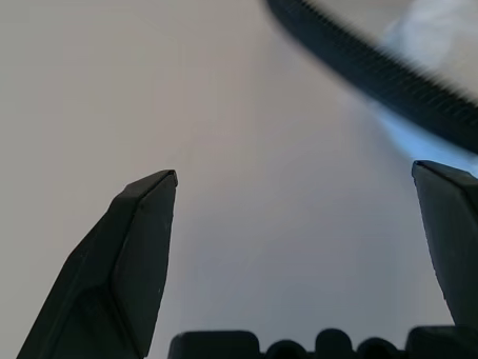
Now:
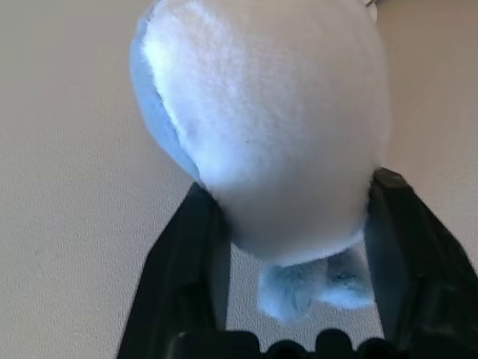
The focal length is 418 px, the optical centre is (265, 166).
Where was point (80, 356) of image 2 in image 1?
[289, 270]
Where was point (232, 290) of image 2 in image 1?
[419, 247]
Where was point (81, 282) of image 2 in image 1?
[296, 216]
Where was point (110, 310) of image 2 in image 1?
[316, 241]
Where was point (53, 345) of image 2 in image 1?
[270, 257]
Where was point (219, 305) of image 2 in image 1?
on the gripper
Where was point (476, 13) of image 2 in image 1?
out of view
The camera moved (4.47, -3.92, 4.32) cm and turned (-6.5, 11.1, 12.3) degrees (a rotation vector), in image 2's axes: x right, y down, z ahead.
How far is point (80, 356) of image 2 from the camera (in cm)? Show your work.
Same point in image 1: (289, 270)
Lens distortion: small
Without the rotation = (289, 270) rotated by (6.5, -11.1, -12.3) degrees = (225, 223)
Shift in x = 225 - 80 = 145 px
Pixels from centre = 225 - 265 = -40 px
Depth = (focal length * move right - pixels from centre * move ahead) / shift = (418 * 4.47 - (-40) * 4.32) / 145 = (1868.46 - (-172.8)) / 145 = 2041.26 / 145 = 14.1 cm
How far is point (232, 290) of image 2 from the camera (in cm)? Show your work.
Same point in image 1: (419, 247)
Lens distortion: small
Without the rotation = (419, 247) rotated by (6.5, -11.1, -12.3) degrees = (339, 172)
Shift in y = 172 - 290 = -118 px
Pixels from centre = 172 - 166 = 6 px
Depth = (focal length * move down - pixels from centre * move ahead) / shift = (418 * (-3.92) - 6 * 4.32) / (-118) = (-1638.56 - 25.92) / (-118) = -1664.48 / (-118) = 14.1 cm
